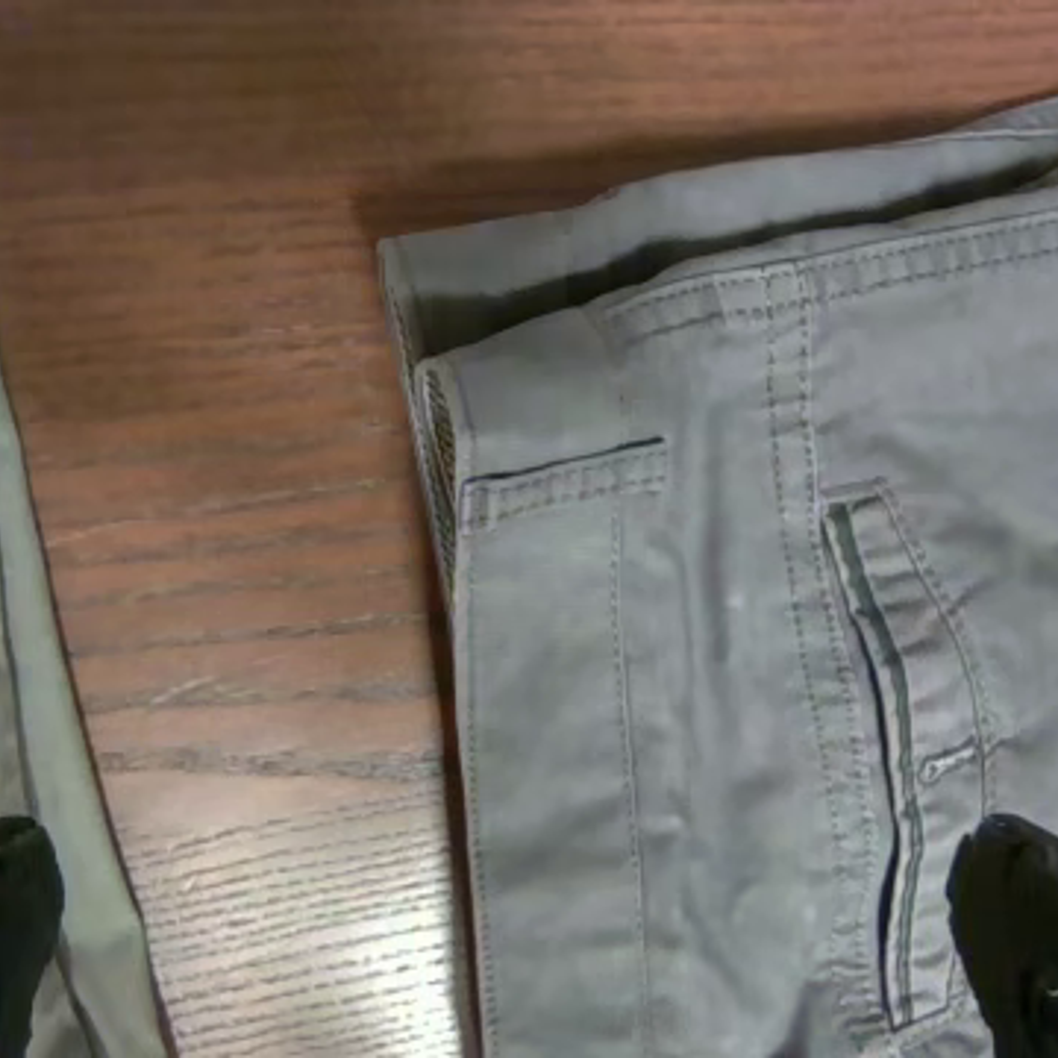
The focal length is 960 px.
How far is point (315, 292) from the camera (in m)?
0.212
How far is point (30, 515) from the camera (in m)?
0.199
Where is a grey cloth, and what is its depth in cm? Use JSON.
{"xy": [930, 427], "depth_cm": 22.5}
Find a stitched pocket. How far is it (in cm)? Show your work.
Position in the image: (918, 662)
Edges: (887, 490), (952, 997)
Size in pixels = √((952 − 887)² + (997 − 490)²) = 511 px
True size ≈ 12.6 cm
Distance = focal length × true size / size in pixels = 960 × 12.6 / 511 = 23.7 cm
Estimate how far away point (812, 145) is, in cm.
23.6
